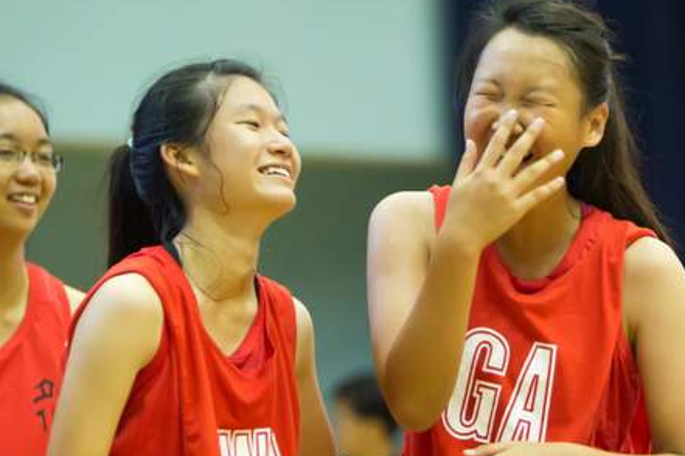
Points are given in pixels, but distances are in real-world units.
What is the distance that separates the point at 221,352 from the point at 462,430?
444 millimetres

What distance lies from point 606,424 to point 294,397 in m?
0.61

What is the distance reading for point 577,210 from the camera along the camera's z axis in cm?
597

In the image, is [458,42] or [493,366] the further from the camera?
[458,42]

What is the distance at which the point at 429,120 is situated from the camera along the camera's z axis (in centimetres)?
1590

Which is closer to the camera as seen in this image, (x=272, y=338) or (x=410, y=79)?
(x=272, y=338)

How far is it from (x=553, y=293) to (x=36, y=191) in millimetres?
2286

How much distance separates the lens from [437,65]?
1602 cm

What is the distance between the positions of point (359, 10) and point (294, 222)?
1.80 meters

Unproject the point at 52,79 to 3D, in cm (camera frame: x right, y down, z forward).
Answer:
(-119, -61, 1418)

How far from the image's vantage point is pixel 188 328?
5.69 m

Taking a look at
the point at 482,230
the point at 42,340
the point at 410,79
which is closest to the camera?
the point at 482,230

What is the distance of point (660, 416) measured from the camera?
18.2 ft

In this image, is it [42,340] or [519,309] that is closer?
[519,309]

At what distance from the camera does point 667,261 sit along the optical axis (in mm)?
5693

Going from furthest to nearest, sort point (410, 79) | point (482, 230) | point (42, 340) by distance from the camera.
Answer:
point (410, 79)
point (42, 340)
point (482, 230)

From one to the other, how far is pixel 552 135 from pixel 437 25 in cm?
1052

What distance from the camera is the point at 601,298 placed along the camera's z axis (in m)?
5.66

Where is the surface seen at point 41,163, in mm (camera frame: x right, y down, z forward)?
(-681, -146, 7821)

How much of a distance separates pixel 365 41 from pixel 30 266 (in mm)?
7843

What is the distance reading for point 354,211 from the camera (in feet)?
56.5

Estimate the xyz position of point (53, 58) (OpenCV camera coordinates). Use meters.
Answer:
(-1.19, -0.70, 14.21)

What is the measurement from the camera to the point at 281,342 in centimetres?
599
